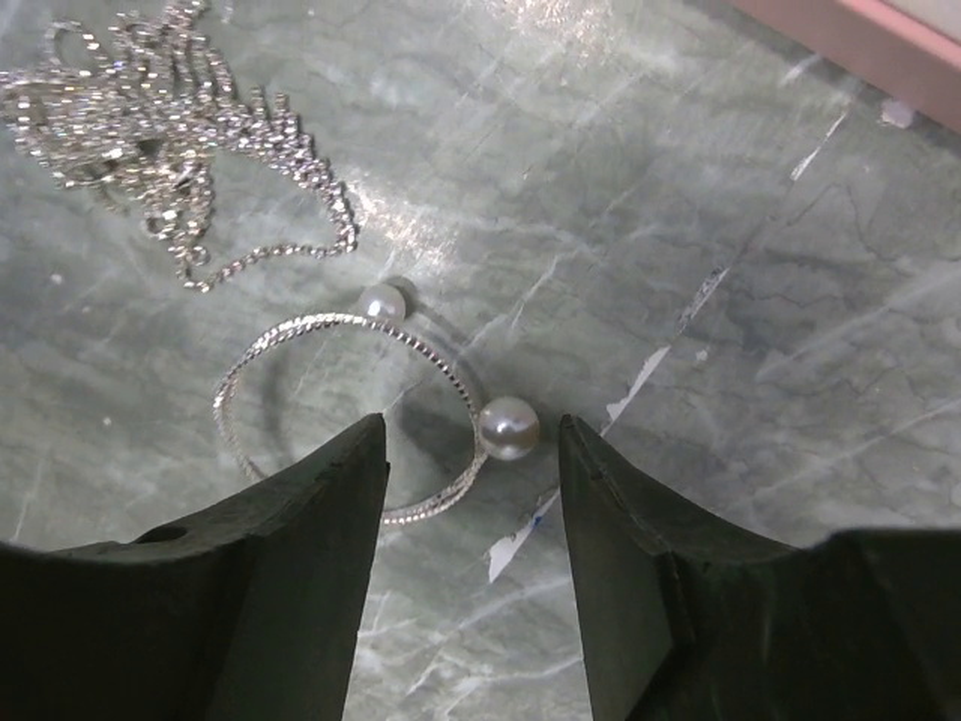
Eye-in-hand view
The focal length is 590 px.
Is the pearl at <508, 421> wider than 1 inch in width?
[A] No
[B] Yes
A
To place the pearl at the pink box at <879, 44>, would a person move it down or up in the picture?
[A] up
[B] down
A
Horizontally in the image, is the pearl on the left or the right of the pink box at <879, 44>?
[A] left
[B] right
A
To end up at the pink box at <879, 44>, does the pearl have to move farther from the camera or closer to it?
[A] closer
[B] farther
A
